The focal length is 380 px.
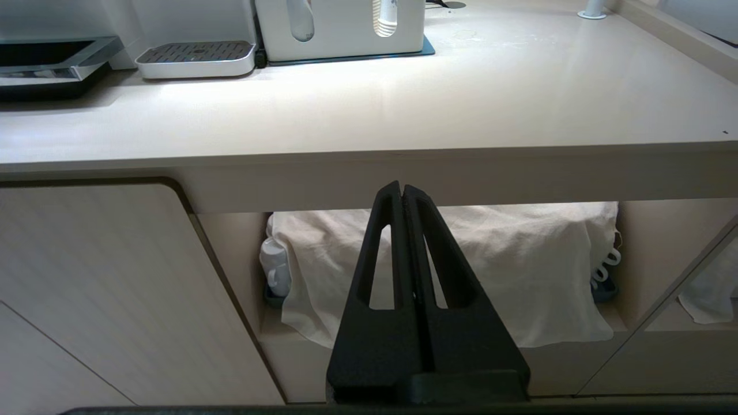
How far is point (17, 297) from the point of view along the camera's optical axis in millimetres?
648

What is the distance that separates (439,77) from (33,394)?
4.128ft

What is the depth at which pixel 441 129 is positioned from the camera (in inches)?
19.01

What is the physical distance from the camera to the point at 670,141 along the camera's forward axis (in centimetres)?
45.1

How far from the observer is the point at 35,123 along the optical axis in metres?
0.53

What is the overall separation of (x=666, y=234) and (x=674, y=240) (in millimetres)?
19

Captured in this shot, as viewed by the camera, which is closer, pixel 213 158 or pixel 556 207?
pixel 213 158

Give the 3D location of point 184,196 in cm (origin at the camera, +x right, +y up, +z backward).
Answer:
(-24.8, 2.2, -50.2)

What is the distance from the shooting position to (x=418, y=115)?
50.9 cm

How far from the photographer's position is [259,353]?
80.8 cm

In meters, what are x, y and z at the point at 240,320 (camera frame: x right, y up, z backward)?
(-0.245, -0.206, -0.712)

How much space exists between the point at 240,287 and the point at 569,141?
59.1cm

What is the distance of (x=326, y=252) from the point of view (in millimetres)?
780

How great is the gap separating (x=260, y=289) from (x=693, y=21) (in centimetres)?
100.5

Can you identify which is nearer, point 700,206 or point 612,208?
point 700,206

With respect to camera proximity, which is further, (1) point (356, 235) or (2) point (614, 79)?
(1) point (356, 235)

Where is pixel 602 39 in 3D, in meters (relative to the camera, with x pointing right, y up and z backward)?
(0.442, 0.327, -0.699)

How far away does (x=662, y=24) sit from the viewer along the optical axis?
2.279 ft

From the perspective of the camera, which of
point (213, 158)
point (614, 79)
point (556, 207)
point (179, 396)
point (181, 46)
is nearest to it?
point (213, 158)

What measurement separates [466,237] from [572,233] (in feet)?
0.67

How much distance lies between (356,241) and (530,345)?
1.445 feet

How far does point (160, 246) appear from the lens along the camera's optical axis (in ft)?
1.83

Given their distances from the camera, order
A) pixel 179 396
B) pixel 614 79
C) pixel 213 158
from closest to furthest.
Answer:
pixel 213 158, pixel 614 79, pixel 179 396
